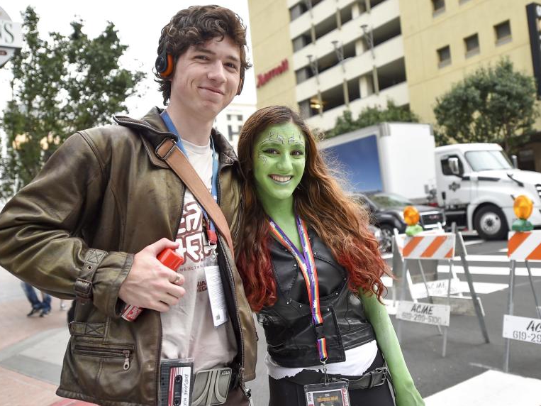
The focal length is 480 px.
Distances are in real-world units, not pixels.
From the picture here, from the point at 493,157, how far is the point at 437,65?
16087 millimetres

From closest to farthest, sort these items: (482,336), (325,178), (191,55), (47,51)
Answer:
(191,55), (325,178), (482,336), (47,51)

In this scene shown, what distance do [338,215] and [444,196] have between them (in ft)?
44.6

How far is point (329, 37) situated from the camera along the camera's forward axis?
37226 millimetres

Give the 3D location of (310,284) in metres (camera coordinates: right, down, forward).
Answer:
(0.15, 0.32, 1.88)

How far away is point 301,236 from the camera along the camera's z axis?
1988 millimetres

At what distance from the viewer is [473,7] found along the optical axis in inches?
1026

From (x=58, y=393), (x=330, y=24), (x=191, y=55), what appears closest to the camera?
(x=58, y=393)

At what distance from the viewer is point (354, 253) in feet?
6.42

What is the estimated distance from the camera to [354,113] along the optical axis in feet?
115

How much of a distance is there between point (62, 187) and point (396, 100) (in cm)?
3221

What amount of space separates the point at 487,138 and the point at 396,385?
70.6 feet

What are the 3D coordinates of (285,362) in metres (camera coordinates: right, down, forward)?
(0.06, 0.63, 1.89)

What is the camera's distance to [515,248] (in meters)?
4.44

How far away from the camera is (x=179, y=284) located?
133 centimetres

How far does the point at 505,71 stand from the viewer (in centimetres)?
2114

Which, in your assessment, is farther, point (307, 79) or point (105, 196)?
point (307, 79)

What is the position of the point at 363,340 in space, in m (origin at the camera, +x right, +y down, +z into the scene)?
(0.37, 0.54, 1.92)

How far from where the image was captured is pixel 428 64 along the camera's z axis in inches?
1137

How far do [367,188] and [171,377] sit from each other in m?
15.8

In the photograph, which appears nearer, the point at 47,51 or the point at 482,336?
the point at 482,336

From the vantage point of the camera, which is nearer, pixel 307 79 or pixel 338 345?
pixel 338 345

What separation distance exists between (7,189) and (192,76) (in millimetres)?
17261
